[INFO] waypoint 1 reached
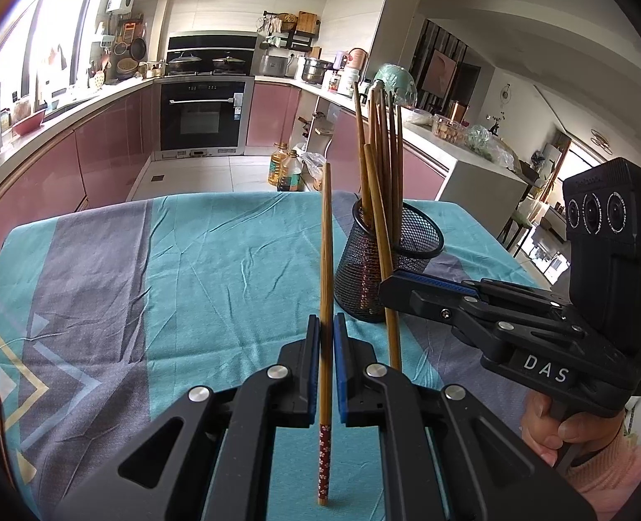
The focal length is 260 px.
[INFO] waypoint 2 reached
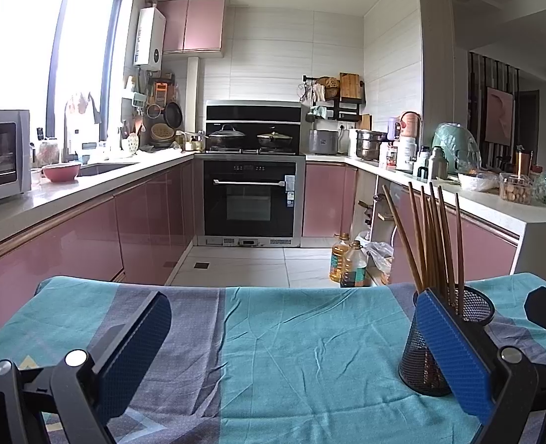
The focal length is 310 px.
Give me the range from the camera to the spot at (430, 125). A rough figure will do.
About 172 centimetres from the camera.
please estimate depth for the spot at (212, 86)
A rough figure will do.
Roughly 277 centimetres from the viewpoint.
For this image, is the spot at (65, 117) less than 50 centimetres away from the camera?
no
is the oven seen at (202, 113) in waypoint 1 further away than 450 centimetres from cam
no
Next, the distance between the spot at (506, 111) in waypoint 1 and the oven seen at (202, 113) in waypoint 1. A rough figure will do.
Around 496 centimetres, point to point.
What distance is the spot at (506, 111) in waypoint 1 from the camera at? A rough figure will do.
320 centimetres.
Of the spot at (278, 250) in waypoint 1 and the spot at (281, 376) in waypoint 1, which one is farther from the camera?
The more distant is the spot at (278, 250) in waypoint 1.
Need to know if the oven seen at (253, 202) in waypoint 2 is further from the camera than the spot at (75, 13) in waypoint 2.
yes
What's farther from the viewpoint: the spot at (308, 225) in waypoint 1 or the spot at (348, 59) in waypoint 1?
The spot at (348, 59) in waypoint 1 is further.
